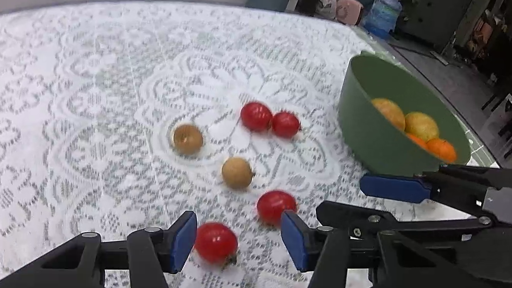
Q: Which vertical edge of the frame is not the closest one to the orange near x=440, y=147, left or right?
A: Left
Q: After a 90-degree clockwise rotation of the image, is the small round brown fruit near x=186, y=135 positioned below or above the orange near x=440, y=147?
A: Above
